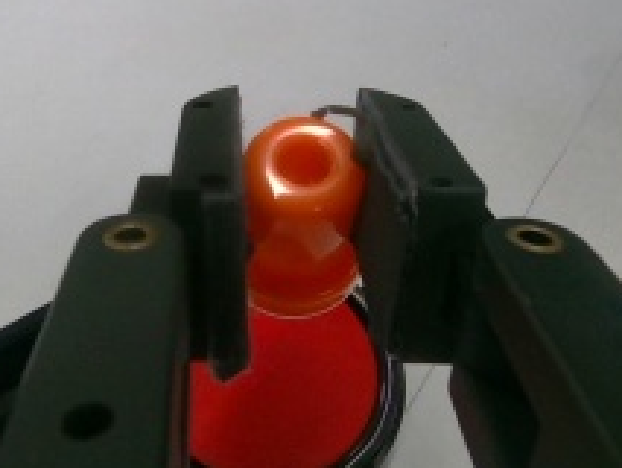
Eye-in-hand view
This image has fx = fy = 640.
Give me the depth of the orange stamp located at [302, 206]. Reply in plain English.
Looking through the camera, the orange stamp located at [302, 206] is about 99 mm away.
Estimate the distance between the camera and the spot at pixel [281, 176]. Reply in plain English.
Seen from the camera, the spot at pixel [281, 176] lies at a depth of 101 mm.
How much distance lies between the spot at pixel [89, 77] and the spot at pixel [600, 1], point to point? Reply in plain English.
Taking depth into account, the spot at pixel [89, 77] and the spot at pixel [600, 1] are 232 mm apart.
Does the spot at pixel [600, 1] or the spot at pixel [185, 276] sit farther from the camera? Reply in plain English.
Of the two, the spot at pixel [600, 1] and the spot at pixel [185, 276], the farther is the spot at pixel [600, 1].
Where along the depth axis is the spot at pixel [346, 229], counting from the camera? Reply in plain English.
The camera sees the spot at pixel [346, 229] at a depth of 103 mm.
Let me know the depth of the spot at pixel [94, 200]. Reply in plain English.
Looking through the camera, the spot at pixel [94, 200] is about 187 mm away.
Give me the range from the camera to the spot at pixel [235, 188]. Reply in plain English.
Along the camera's viewing axis, the spot at pixel [235, 188] is 79 mm out.
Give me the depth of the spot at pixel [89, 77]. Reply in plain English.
The spot at pixel [89, 77] sits 217 mm from the camera.
